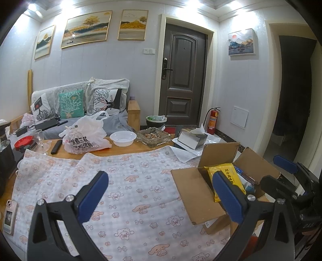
**For the white plastic bag near (84,137) and the white bowl near (122,137), which is farther from the camera?**
The white bowl

**Could you figure out which of the patterned tablecloth near (131,181) and the tissue box near (191,138) is farther away?**
The tissue box

**How far back from the lens is the surface at (249,156)?**
Approx. 289 millimeters

